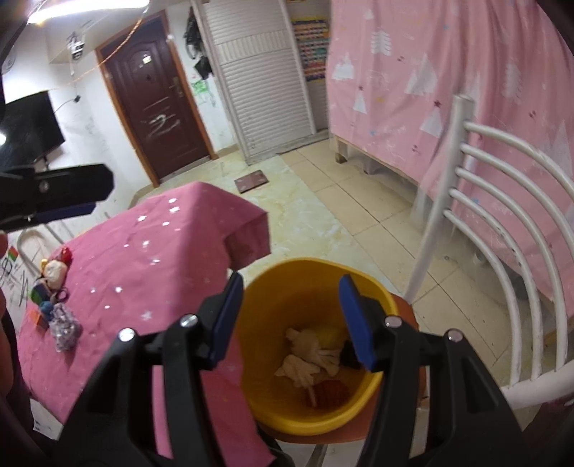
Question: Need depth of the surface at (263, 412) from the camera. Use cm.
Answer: Roughly 16.8 cm.

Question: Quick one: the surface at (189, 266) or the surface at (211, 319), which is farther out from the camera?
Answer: I think the surface at (189, 266).

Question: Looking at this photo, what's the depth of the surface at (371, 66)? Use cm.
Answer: About 93.3 cm.

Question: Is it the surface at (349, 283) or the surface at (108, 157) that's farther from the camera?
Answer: The surface at (108, 157) sits farther back.

